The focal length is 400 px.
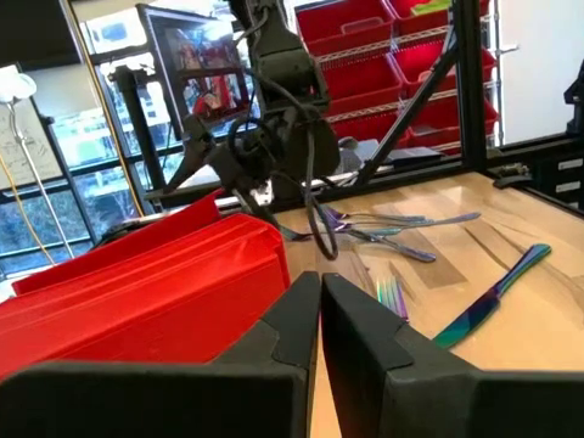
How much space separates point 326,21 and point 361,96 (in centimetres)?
58.8

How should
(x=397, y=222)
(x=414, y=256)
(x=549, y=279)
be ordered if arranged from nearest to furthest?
(x=549, y=279) → (x=414, y=256) → (x=397, y=222)

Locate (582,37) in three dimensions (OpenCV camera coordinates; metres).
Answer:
(2.068, -1.298, 2.841)

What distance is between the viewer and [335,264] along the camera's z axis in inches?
20.52

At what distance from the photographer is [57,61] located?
3100 millimetres

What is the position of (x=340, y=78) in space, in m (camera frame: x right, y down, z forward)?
(0.355, -1.048, 2.953)

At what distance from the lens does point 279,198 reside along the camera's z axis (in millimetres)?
780

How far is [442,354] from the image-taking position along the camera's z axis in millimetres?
63

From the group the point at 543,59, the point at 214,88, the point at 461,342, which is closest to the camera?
the point at 461,342

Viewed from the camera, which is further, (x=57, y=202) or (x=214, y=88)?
(x=57, y=202)

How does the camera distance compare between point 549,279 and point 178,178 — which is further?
point 178,178

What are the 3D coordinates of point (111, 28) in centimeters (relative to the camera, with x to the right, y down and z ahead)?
(-148.5, -156.3, 318.7)

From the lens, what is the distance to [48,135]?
3.241 meters

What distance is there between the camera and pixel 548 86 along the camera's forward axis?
9.932ft

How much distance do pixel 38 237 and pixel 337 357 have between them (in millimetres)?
4052

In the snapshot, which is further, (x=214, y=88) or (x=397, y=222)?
(x=214, y=88)

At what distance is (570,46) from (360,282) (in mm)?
3370

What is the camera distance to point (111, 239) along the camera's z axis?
0.773m

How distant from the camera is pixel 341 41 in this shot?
9.455 ft

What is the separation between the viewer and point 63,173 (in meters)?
3.335

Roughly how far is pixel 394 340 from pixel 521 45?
368.6 cm

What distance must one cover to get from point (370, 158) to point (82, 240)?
3439 millimetres

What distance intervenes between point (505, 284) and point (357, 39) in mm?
2849
